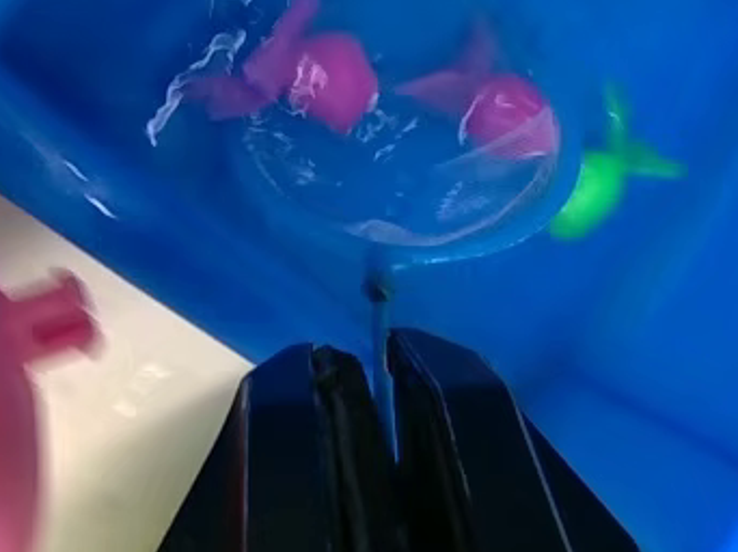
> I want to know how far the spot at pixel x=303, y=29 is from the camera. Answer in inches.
6.2 in, roughly.
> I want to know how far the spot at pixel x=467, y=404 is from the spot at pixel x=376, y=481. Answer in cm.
It's about 1.1 cm.
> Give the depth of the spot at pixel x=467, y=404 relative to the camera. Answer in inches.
Maybe 2.9 in.
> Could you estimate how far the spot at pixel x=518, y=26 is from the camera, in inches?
Around 7.2 in.
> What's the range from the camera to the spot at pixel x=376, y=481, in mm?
About 68 mm from the camera.
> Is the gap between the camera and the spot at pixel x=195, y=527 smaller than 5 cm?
No.
